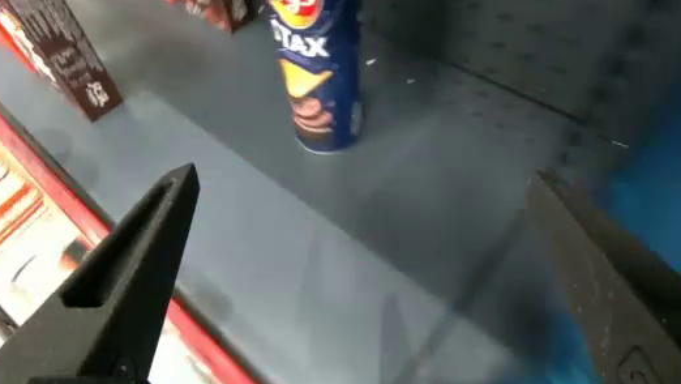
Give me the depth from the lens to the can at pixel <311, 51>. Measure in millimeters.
303 millimeters
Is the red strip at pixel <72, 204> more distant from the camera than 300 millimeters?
Yes
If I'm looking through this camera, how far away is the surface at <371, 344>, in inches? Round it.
12 inches
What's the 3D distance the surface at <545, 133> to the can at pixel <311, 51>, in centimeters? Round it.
21 centimeters
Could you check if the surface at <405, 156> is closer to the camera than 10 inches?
No
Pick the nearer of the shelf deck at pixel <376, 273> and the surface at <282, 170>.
The shelf deck at pixel <376, 273>
